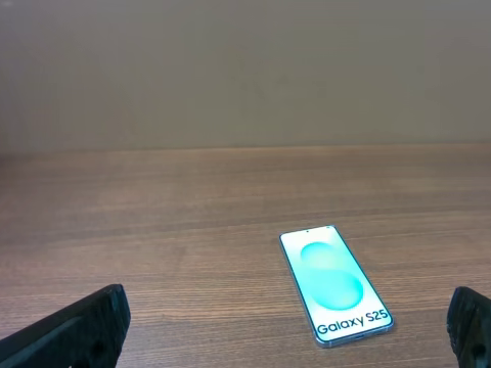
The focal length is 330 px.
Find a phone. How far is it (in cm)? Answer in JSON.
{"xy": [349, 316], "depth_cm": 28.5}
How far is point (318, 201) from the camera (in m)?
0.459
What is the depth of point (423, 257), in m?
0.363
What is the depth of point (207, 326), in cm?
28.4
